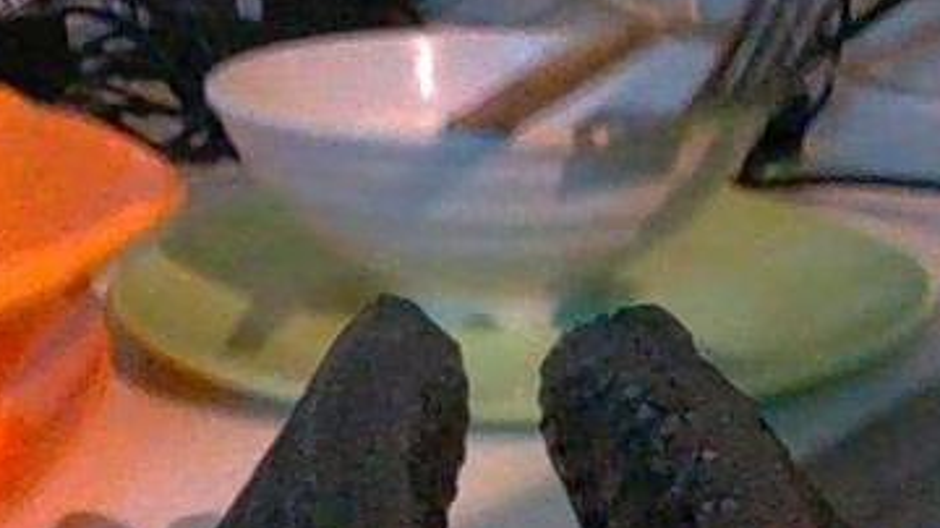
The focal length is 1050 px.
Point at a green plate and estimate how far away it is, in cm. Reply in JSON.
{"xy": [792, 299], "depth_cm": 29.6}
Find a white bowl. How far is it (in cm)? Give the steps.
Pixel: (554, 218)
Opposite edges: (249, 167), (735, 167)
Span in pixels = 735 - 249 = 486 px
Actual span: about 12.4 cm
Distance = focal length * actual span / span in pixels = 1050 * 12.4 / 486 = 26.8 cm
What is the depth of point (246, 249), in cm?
33.9
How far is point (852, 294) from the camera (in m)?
0.294
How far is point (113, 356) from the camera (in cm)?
28.7
